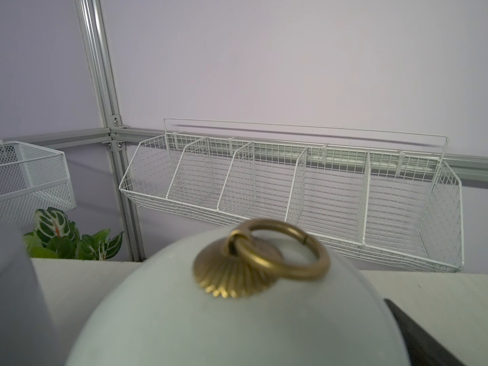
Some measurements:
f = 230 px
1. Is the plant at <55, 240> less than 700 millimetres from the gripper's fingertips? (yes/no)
Yes
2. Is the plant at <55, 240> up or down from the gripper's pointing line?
Down
